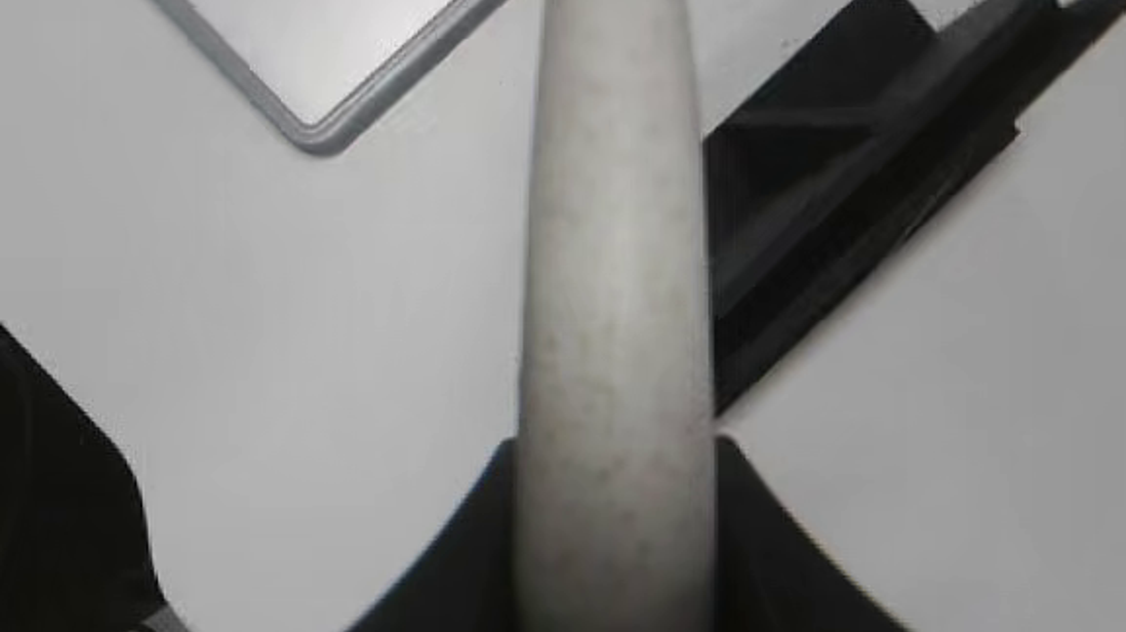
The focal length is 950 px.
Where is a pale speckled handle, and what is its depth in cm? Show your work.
Position in the image: (617, 467)
Edge pixels: (523, 349), (709, 349)
Apparent span = 709 - 523 = 186 px
Actual span ≈ 1.7 cm
Depth = focal length × actual span / apparent span = 950 × 1.7 / 186 = 8.7 cm
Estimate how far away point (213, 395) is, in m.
0.344
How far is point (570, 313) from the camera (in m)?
0.086
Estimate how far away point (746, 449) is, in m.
0.362
